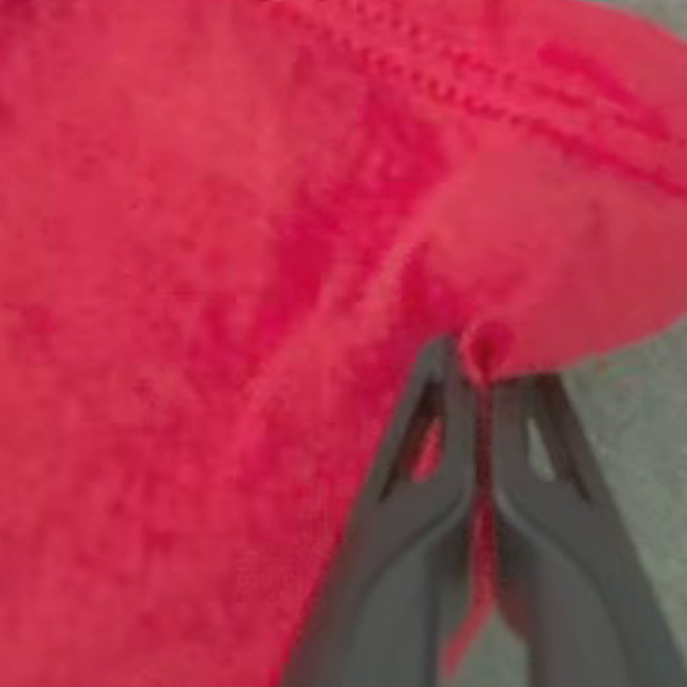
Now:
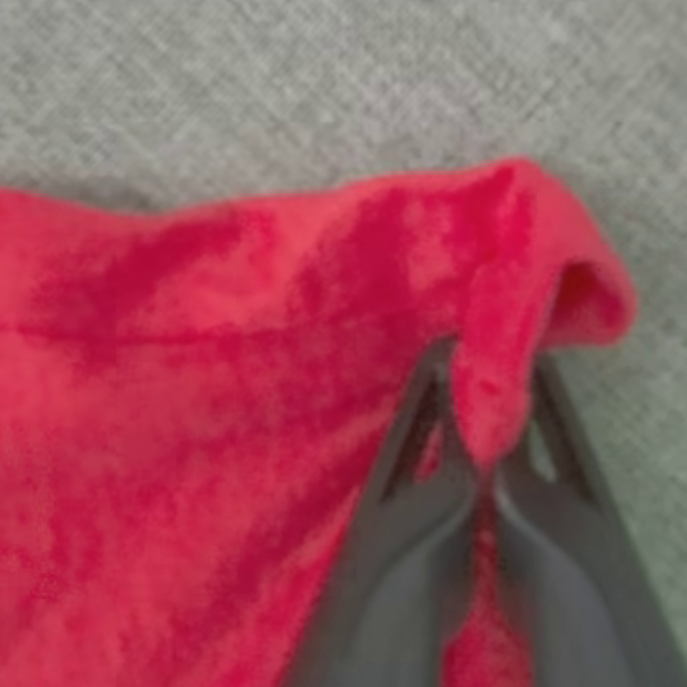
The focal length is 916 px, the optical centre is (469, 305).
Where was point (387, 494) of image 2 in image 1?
on the gripper
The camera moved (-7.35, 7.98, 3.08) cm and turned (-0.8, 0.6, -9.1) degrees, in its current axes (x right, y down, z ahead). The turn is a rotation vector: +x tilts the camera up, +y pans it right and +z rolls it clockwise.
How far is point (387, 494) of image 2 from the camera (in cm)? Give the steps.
Match in image 1: it moves with the camera, so can't triangulate
Depth by eye ≈ 8.1 cm
